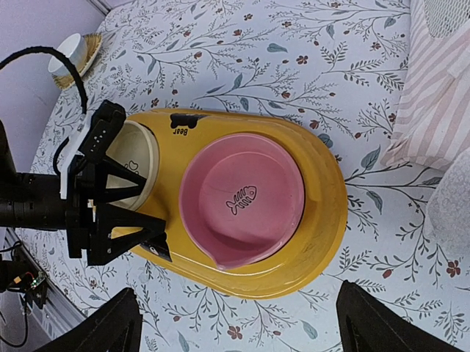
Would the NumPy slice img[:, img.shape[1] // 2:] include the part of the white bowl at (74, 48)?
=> no
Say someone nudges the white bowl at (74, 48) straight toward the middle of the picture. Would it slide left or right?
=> right
